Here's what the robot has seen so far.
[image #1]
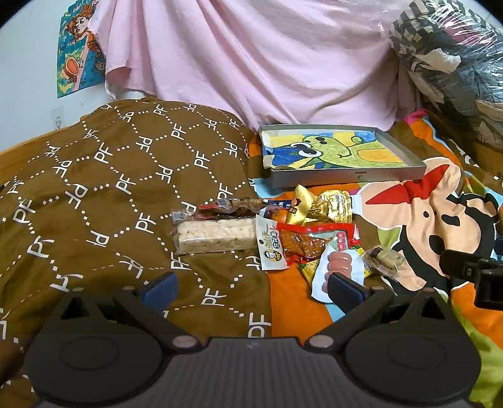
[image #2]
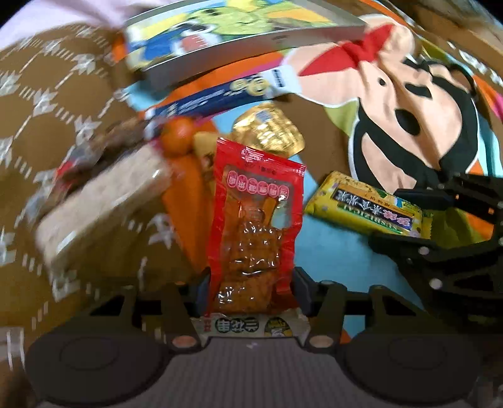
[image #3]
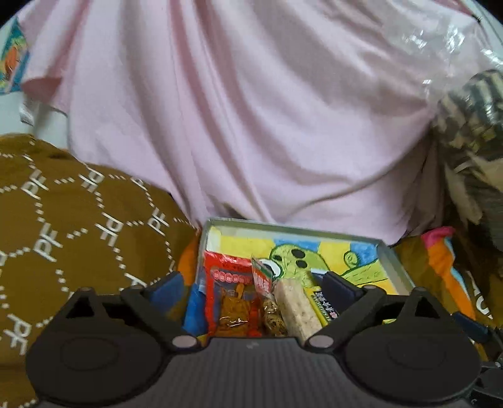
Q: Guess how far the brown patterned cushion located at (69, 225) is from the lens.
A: Around 7.3 in.
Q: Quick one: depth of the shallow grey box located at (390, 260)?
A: Around 15.4 in.
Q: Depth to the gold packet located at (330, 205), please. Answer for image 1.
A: Around 13.2 in.
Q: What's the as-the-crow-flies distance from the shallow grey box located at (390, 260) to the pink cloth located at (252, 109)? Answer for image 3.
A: Around 14.6 in.
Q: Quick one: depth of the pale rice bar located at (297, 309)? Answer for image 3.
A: Around 10.1 in.
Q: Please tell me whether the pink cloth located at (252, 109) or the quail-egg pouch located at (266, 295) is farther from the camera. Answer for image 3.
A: The pink cloth.
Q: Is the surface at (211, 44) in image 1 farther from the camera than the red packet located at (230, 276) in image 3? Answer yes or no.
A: Yes.
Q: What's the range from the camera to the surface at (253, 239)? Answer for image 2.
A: Around 5.6 in.
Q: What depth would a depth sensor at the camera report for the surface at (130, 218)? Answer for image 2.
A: Around 6.9 in.
